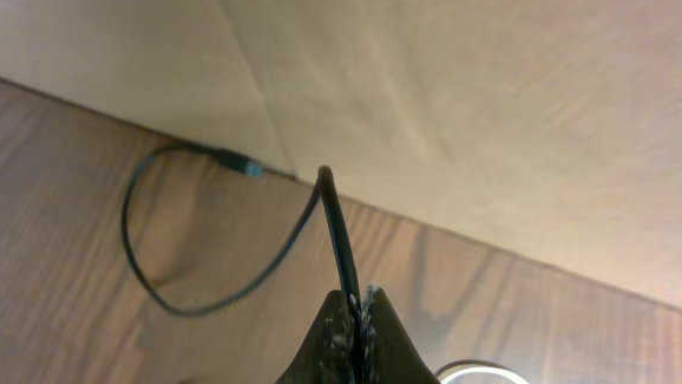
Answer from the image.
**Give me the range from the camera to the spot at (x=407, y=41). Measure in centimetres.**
12.4 cm

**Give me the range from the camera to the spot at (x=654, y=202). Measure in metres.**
0.164 m

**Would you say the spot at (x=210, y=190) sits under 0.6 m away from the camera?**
yep

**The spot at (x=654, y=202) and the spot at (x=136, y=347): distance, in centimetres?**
35.8 cm

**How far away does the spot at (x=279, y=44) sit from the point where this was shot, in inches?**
6.0 in

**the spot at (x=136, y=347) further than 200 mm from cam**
yep

